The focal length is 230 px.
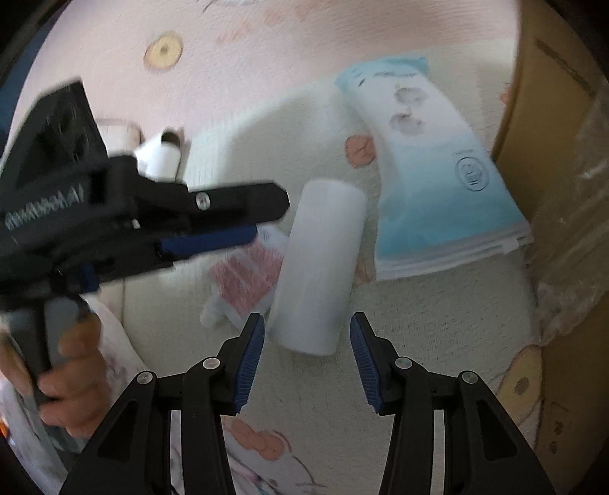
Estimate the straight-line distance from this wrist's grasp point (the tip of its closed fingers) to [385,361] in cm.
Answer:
5.8

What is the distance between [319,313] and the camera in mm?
134

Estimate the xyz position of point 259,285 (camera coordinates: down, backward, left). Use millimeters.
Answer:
(22, -187, 39)

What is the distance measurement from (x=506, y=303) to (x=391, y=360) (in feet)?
0.376

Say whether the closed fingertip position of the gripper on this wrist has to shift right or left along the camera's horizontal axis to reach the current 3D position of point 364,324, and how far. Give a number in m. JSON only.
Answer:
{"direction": "right", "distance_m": 0.026}

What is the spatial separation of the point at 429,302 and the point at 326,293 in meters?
0.073

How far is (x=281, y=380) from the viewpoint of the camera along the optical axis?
16.6cm

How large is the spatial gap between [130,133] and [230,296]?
356 mm

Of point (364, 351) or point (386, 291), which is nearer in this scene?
point (364, 351)

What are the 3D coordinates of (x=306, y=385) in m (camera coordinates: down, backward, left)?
(0.096, -0.158, 0.000)

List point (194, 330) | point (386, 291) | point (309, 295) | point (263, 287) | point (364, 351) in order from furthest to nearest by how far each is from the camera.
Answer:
point (194, 330), point (263, 287), point (386, 291), point (309, 295), point (364, 351)

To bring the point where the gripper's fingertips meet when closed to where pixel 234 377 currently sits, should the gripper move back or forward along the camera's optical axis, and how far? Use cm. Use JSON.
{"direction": "back", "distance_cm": 5.7}

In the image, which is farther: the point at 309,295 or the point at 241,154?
the point at 241,154

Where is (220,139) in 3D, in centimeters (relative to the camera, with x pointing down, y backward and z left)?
(-15.4, -26.1, 11.1)

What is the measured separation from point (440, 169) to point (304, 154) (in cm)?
13.2

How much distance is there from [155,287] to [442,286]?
12.02 inches

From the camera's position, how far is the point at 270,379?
0.556ft

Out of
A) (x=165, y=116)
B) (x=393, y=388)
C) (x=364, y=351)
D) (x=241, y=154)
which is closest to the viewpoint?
(x=393, y=388)

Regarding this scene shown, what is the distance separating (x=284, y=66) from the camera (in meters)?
0.242

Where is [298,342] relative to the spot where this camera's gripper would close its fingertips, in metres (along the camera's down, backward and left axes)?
(0.014, -0.004, 0.006)

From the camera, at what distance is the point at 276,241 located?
0.183 meters

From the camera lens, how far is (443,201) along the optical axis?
4.58 inches

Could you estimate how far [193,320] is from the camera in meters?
0.214

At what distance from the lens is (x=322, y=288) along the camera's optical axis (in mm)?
136

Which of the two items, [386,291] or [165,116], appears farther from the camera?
[165,116]

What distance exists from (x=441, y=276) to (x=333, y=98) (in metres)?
0.215

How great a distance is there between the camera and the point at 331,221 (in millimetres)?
141
